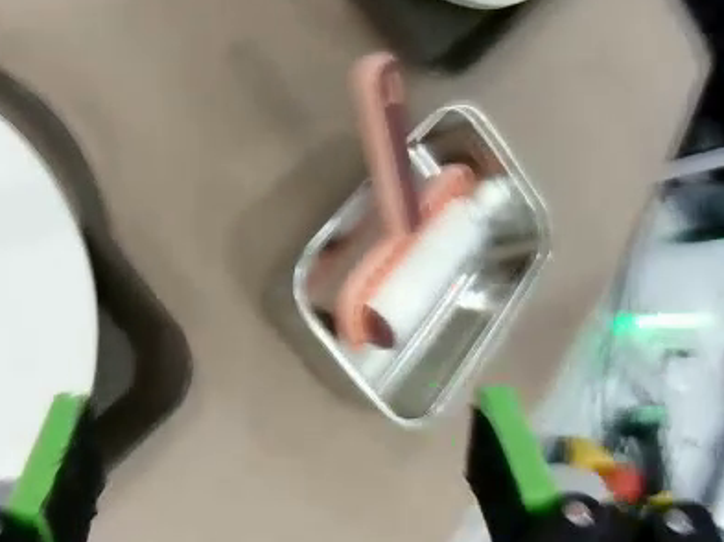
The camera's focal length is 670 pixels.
Find the real distance, not the image one, between the spot at pixel (697, 50) and the spot at pixel (271, 187). 0.657 metres
is the spot at pixel (400, 502) nearer to camera compared to the spot at pixel (129, 384) No
Along the viewing direction, how far away is the spot at pixel (225, 214)? 0.379 metres
Depth to the spot at pixel (697, 50), please. 0.765 metres
Quick one: the spot at pixel (271, 187) or the spot at pixel (11, 413), which is farther out from the camera? The spot at pixel (271, 187)
What's the distance from my viewpoint to the spot at pixel (314, 456)? 0.396 metres
Please estimate how far the spot at pixel (225, 214) lies from the spot at pixel (314, 456). 0.154 metres
Taking depth into account, what's the distance between the spot at pixel (400, 502) and the spot at pixel (11, 413)? 0.254 metres
